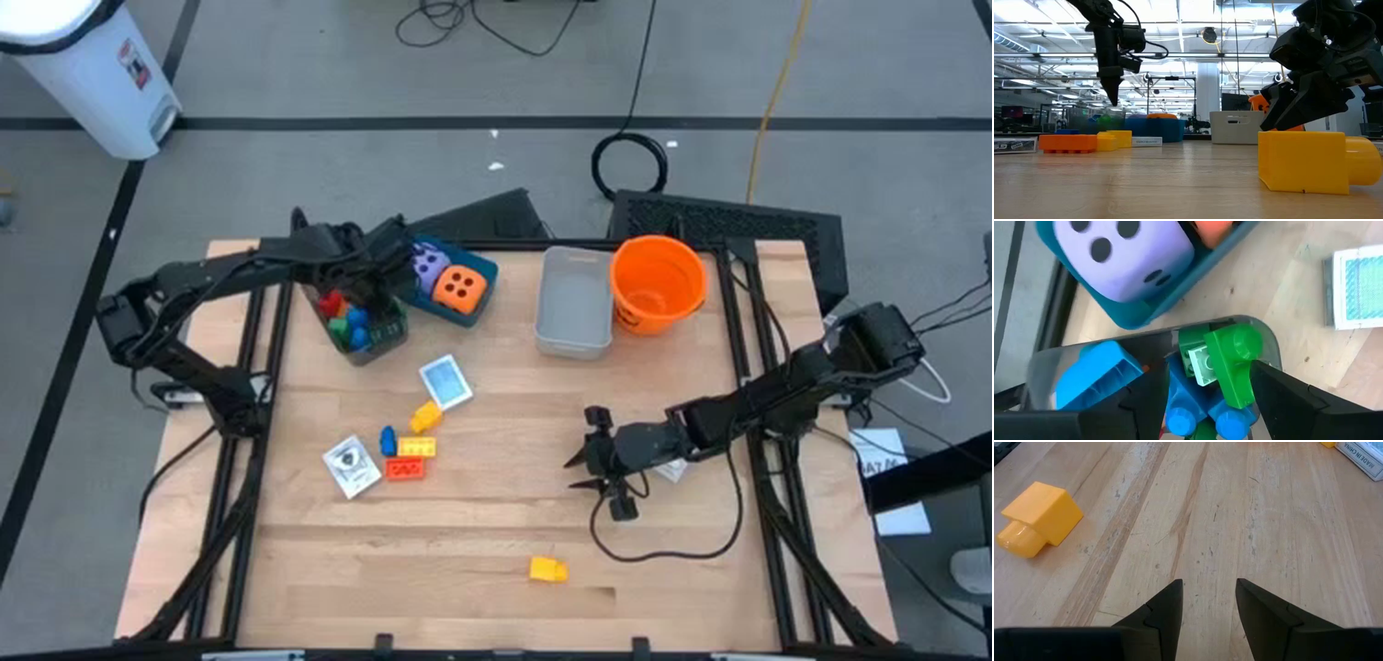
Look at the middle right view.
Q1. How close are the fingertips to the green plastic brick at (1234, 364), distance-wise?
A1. 4.1cm.

